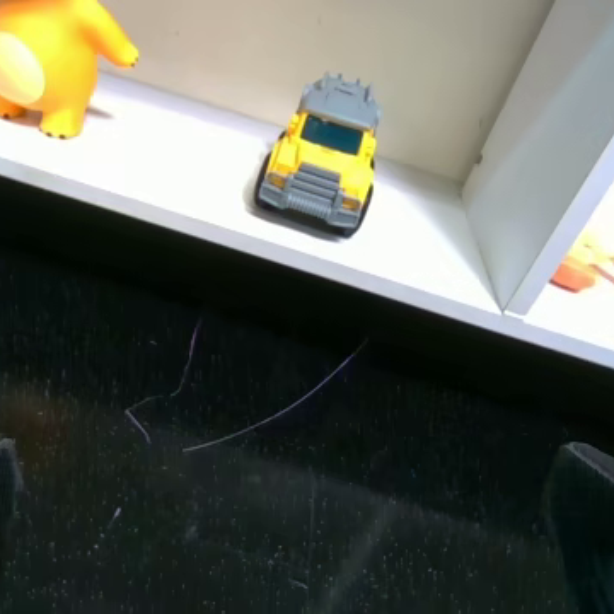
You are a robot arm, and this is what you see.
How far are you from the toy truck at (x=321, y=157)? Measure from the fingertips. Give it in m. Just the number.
0.231

